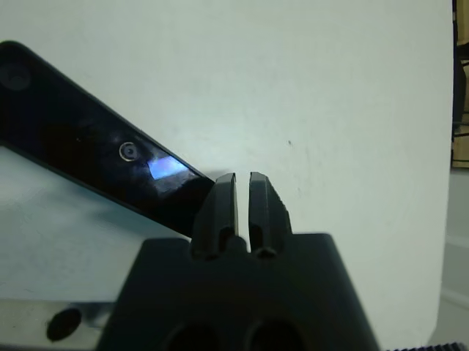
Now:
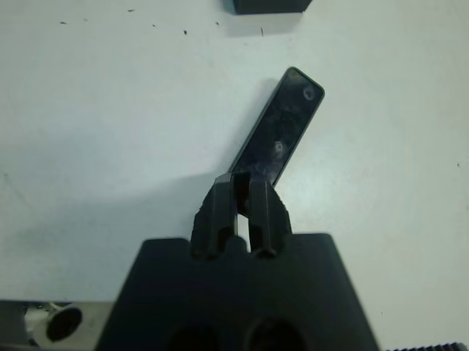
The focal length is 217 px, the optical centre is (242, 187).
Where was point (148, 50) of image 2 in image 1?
out of view
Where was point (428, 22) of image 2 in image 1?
out of view
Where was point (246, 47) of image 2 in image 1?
out of view
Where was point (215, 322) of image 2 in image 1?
on the gripper
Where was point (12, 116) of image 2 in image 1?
out of view
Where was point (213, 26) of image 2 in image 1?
out of view
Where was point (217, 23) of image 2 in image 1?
out of view
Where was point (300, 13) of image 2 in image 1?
out of view
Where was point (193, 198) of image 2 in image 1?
out of view
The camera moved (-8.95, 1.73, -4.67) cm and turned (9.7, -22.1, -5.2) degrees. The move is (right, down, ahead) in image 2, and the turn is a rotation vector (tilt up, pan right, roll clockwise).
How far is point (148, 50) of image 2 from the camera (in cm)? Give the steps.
Match in image 1: out of view, so can't triangulate
Estimated depth ~ 12.3 cm
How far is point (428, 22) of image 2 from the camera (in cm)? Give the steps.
Match in image 1: out of view, so can't triangulate
Estimated depth ~ 16.9 cm
